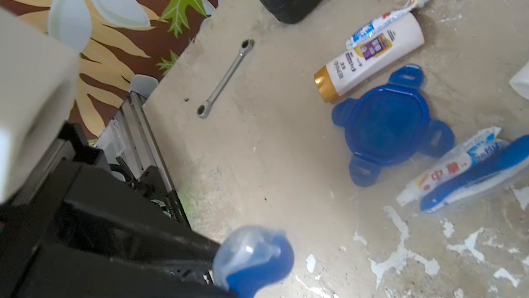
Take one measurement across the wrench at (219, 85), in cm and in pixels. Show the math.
Real span ≈ 14.1 cm
Edge pixels: (199, 117), (249, 39)
Span in pixels = sqrt((249 - 199)^2 + (117 - 39)^2) = 93 px
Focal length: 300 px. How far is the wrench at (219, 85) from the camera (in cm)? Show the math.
Depth = focal length * real span / span in pixels = 300 * 14.1 / 93 = 45.5 cm
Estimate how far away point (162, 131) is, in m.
0.542
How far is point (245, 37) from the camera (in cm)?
48.4
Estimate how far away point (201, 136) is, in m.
0.480
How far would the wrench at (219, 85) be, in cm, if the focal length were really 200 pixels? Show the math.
Depth = focal length * real span / span in pixels = 200 * 14.1 / 93 = 30.3 cm
